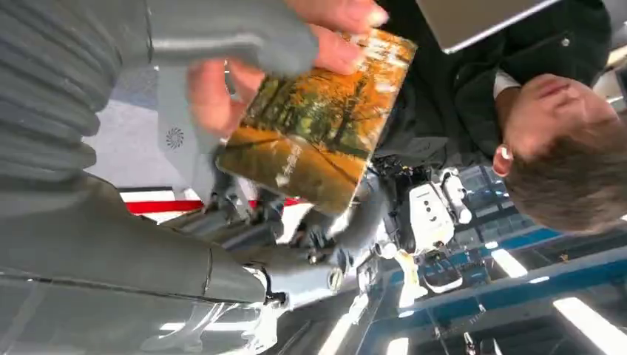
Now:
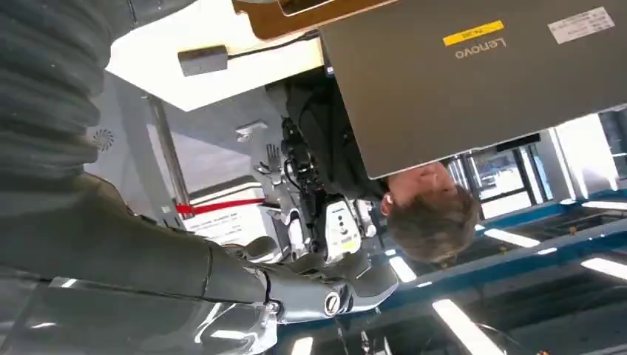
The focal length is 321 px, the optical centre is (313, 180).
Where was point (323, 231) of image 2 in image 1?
[408, 219]
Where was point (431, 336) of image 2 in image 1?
[558, 341]
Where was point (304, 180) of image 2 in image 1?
[381, 165]
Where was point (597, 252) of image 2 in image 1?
out of view
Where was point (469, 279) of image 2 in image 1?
[602, 272]
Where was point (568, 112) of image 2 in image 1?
out of view
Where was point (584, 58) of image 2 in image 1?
out of view
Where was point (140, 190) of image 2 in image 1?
[211, 184]
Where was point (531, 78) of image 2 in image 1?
out of view
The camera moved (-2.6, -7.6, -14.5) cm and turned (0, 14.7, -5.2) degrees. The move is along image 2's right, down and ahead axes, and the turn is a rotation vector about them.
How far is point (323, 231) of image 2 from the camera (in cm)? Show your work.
In image 1: (408, 219)
Lens distortion: small
Without the rotation = (408, 219) rotated by (0, -14.7, 5.2) degrees = (319, 222)
Disparity in y = 222 − 231 = -9 px, too small to triangulate
Depth by eye ≈ 207.8 cm
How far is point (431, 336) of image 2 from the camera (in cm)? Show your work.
In image 1: (558, 341)
Lens distortion: small
Without the rotation = (558, 341) rotated by (0, -14.7, 5.2) degrees = (434, 335)
Disparity in x = 434 − 431 = 3 px, too small to triangulate
Depth by eye ≈ 332.8 cm
